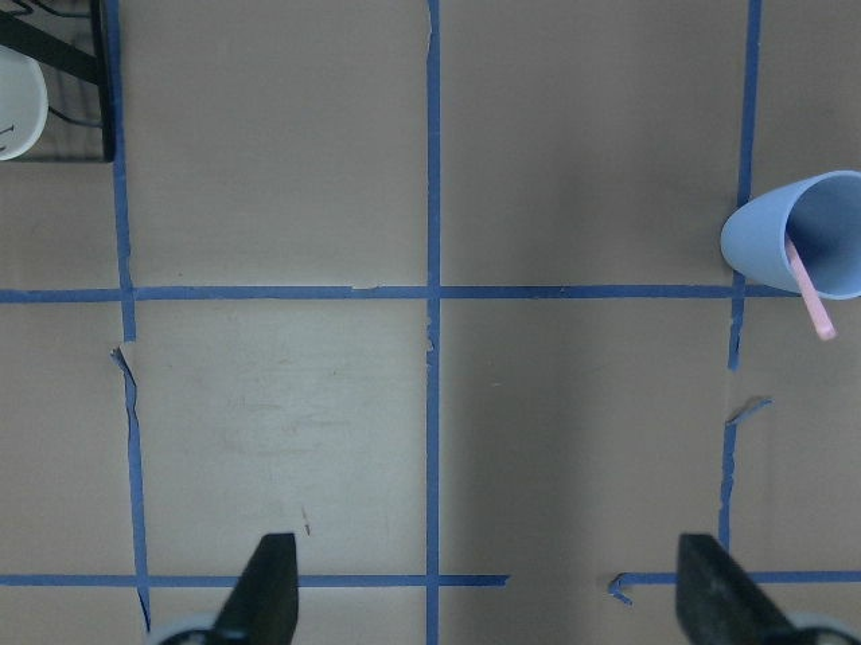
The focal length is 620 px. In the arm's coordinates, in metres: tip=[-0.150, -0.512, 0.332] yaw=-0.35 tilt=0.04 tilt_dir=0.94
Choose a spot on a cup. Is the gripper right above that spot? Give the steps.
Cup: at (817, 208)
Where the gripper would land: (448, 367)
Error right in the image ≈ 0.260 m
Error up in the image ≈ 0.112 m
Image right, in the arm's axes = (cos(yaw), sin(yaw)) = (cos(-0.35), sin(-0.35)) = (0.939, -0.343)
Image up, in the arm's axes = (-sin(yaw), cos(yaw)) = (0.343, 0.939)
Move = error right × image right + error up × image up = 0.260 × (0.939, -0.343) + 0.112 × (0.343, 0.939) = (0.283, 0.016) m
Goal = tip + move = (-0.150, -0.512) + (0.283, 0.016) = (0.133, -0.496) m
Distance to move = √(0.283² + 0.016²) = 0.283 m
Lined up (within 0.02 m)? 0.283 ≥ 0.02, so no
